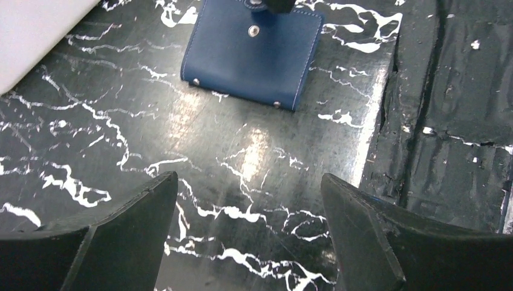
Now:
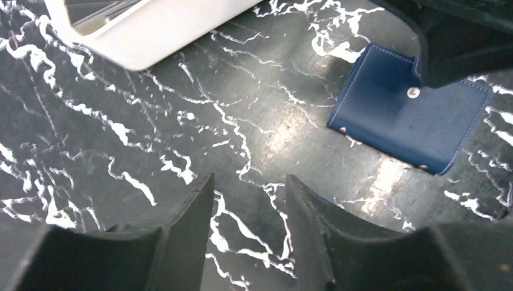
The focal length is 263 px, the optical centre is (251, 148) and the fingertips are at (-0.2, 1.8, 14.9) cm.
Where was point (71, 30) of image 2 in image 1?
out of view
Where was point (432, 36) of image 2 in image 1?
out of view
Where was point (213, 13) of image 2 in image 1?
[53, 17]
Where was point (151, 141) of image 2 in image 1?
[28, 162]
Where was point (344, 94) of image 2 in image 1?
[189, 48]
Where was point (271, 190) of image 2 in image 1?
[154, 170]
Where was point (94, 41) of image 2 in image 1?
out of view
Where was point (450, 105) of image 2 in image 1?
[290, 35]
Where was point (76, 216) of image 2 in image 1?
out of view
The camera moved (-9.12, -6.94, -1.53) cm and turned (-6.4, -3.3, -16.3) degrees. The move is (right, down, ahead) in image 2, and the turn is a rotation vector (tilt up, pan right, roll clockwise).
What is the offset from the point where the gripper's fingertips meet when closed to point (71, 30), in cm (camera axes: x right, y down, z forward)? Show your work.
Same point in image 1: out of view, so can't triangulate
Estimated depth ~ 22.3 cm
Right of the camera ~ -15.5 cm
Down from the camera ~ -10.2 cm
Offset = (right, down, depth) - fingertips = (-15.5, -10.2, 22.3) - (-0.2, 1.8, 14.9) = (-15.3, -12.0, 7.4) cm
If I closed now, would that point be between the fingertips? no
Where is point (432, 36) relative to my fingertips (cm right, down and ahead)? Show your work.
Same point in image 1: out of view, so can't triangulate
Estimated depth ~ 13.6 cm
Right of the camera = (x - centre x) * depth / focal length = (432 - 251) * 13.6 / 263 = 9.4 cm
Down from the camera = (y - centre y) * depth / focal length = (36 - 148) * 13.6 / 263 = -5.8 cm
Offset = (right, down, depth) - fingertips = (9.4, -5.8, 13.6) - (-0.2, 1.8, 14.9) = (9.6, -7.6, -1.3) cm
If I closed now, would that point be between the fingertips? no
